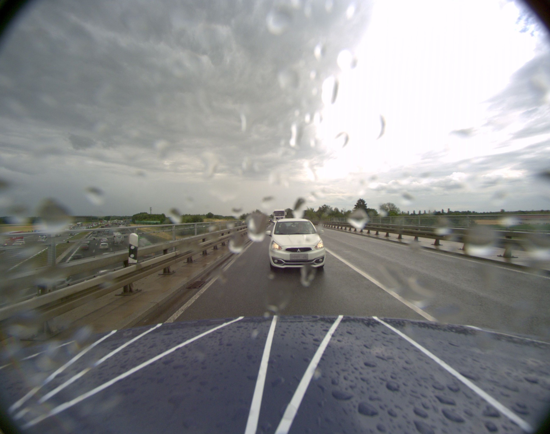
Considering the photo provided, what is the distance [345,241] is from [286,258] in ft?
26.4

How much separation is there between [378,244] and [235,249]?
25.4 feet

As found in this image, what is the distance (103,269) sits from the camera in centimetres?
322

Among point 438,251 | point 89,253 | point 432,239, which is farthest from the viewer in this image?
point 432,239

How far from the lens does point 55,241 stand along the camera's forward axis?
3.43m

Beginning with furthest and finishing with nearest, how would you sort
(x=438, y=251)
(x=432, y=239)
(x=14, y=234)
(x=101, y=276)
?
(x=14, y=234)
(x=432, y=239)
(x=438, y=251)
(x=101, y=276)

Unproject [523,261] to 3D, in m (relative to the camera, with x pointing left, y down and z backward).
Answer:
(-7.76, 1.31, -6.05)

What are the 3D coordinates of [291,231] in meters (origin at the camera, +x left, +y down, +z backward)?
(-0.65, 0.56, -8.48)

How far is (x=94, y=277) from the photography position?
10.0ft

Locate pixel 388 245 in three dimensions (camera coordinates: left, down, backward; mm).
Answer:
(-6010, 1397, -10303)

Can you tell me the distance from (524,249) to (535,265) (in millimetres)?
773

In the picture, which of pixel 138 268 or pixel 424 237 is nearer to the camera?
pixel 138 268

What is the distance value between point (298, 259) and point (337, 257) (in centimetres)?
297

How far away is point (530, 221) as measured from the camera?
808 cm

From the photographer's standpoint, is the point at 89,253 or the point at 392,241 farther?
the point at 392,241

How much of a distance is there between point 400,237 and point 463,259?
4786 mm

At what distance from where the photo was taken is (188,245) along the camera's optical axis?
626cm

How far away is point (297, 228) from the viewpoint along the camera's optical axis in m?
7.54

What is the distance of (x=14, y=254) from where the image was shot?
9.49ft

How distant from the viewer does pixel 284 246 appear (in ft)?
18.5

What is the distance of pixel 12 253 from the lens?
2.91 meters

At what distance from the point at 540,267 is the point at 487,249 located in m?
1.16

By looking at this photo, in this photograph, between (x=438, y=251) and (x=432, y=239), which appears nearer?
(x=438, y=251)
